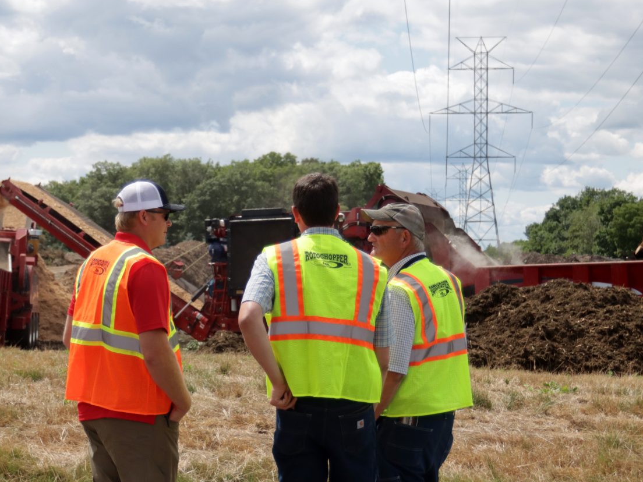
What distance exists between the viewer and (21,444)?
7349 millimetres

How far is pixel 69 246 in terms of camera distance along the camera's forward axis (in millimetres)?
18583

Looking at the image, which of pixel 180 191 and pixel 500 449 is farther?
pixel 180 191

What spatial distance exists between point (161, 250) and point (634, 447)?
22.6 meters

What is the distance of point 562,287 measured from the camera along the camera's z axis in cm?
1618

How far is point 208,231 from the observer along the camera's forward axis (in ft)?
55.9

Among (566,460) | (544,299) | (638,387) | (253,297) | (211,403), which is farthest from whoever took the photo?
(544,299)

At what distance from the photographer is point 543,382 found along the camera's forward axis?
39.7ft

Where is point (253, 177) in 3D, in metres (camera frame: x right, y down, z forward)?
(-4.29, -4.02, 63.31)

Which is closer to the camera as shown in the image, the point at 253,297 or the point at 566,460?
the point at 253,297

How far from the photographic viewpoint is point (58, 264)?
101ft

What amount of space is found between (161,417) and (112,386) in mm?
239

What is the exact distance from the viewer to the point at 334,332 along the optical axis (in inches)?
156

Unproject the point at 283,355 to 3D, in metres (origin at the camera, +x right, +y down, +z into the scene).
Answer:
(-0.15, 0.45, 3.92)

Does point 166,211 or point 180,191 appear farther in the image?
point 180,191

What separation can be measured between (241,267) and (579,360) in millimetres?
5701

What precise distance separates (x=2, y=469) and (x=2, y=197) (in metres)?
12.6

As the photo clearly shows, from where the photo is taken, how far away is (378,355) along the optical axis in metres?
4.21

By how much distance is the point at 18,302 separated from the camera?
53.7ft

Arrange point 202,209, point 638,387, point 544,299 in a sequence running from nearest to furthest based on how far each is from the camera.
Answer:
point 638,387 → point 544,299 → point 202,209

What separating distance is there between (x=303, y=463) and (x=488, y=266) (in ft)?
47.8

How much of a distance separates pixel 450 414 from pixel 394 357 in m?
0.52

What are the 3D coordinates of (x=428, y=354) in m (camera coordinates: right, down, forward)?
(0.47, 0.50, 4.46)
